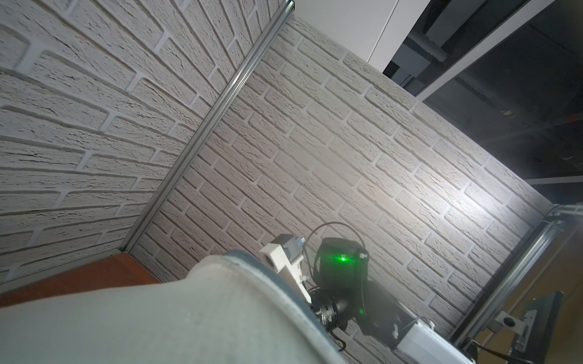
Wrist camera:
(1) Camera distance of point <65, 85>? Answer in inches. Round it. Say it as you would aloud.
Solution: thirteen inches
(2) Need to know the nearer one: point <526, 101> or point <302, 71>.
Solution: point <302, 71>
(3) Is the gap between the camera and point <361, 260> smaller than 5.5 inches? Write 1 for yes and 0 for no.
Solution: 0
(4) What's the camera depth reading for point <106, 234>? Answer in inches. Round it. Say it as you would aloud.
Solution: twenty-four inches
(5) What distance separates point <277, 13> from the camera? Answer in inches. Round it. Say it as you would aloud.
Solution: twenty-five inches
